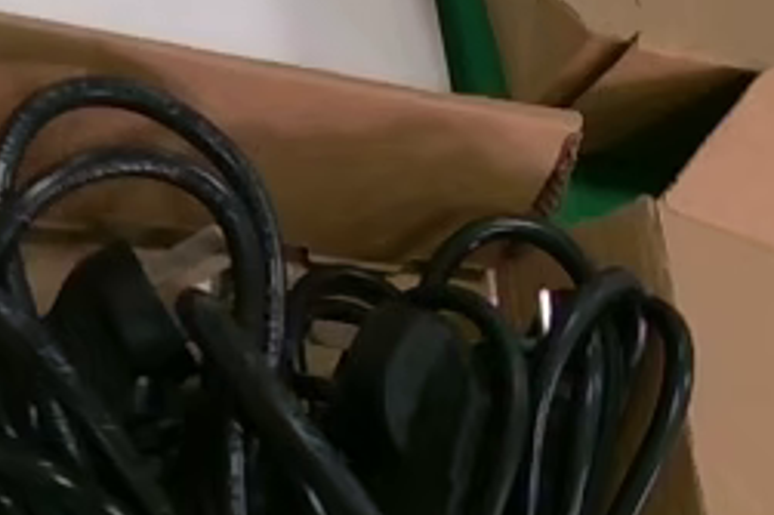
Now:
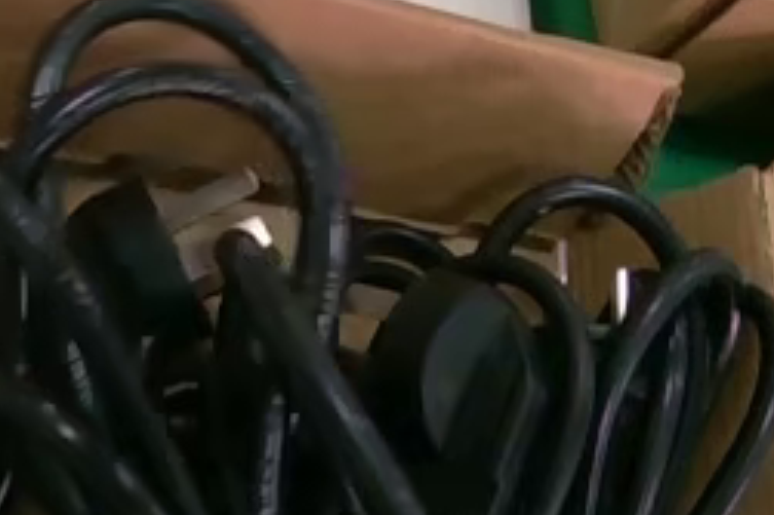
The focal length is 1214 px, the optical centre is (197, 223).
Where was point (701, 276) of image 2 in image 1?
[611, 292]
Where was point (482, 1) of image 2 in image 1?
[405, 64]
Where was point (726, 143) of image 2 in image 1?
[625, 174]
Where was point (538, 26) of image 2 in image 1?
[455, 82]
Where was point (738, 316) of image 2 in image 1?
[644, 324]
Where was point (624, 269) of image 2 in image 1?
[546, 290]
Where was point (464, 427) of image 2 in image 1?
[420, 434]
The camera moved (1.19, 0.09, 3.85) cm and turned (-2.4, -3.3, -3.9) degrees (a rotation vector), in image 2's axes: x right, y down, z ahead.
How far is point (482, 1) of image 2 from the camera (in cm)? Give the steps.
Same point in image 1: (405, 64)
Lens distortion: small
Corrected for the turn = (405, 64) rotated by (2.4, 3.3, 3.9) degrees = (492, 27)
Shift in y = 27 - 1 = 26 px
Pixels from centre = 27 - 223 = -196 px
Depth = (focal length * move down - pixels from centre * move ahead) / shift = (1214 * 0.09 - (-196) * 3.85) / 26 = (109.26 - (-754.6)) / 26 = 863.86 / 26 = 33.2 cm
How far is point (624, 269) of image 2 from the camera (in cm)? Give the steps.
Same point in image 1: (546, 290)
Lens distortion: small
Corrected for the turn = (546, 290) rotated by (2.4, 3.3, 3.9) degrees = (619, 266)
Shift in x = 619 - 624 = -5 px, too small to triangulate
Estimated depth ≈ 26.2 cm
